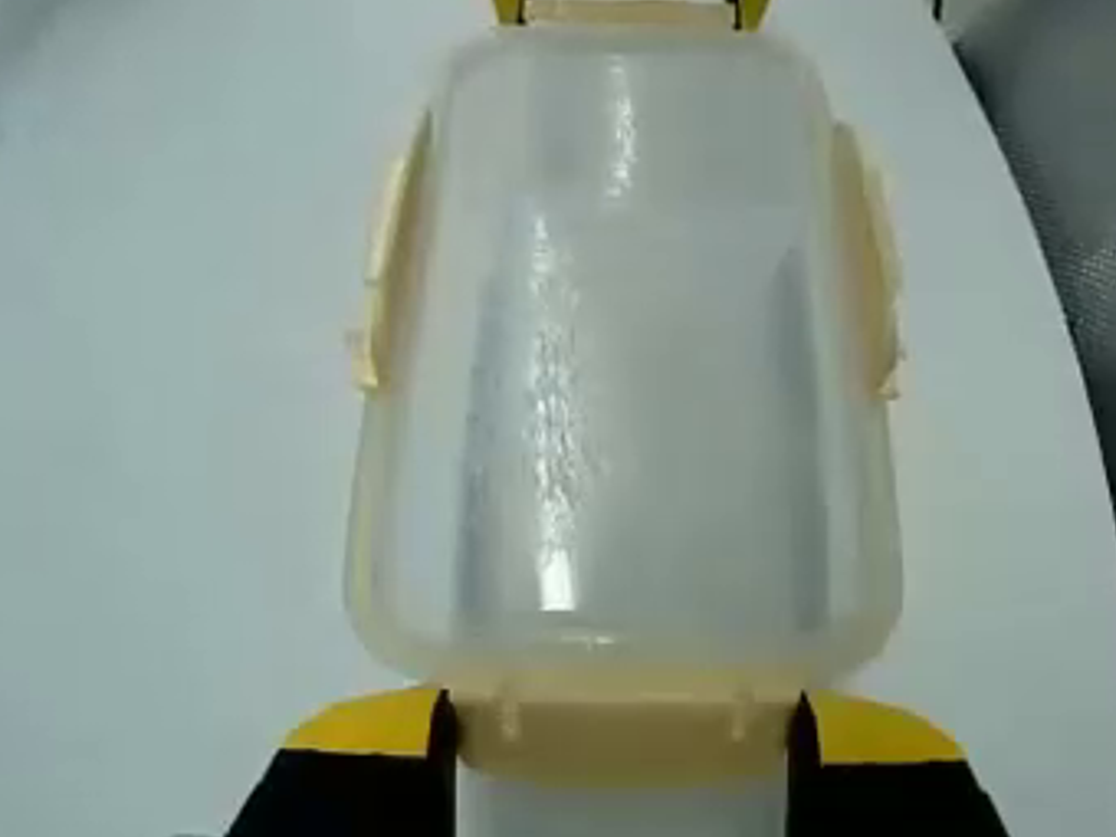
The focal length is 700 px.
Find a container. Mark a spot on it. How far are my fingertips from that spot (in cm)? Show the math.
Where the fingertips would meet: at (618, 638), depth ≈ 12.4 cm
Container: at (628, 356), depth ≈ 19.2 cm
Forward = object depth - fingertip depth = 19.2 - 12.4 = 6.8 cm
Right of the fingertips ≈ 0.2 cm
Down from the fingertips ≈ -5.4 cm
Total distance = √(forward² + right² + down²) = √(6.8² + 0.2² + (-5.4)²) = 8.7 cm
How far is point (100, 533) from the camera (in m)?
0.21
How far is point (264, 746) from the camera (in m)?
0.18
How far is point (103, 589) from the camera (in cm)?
19.9
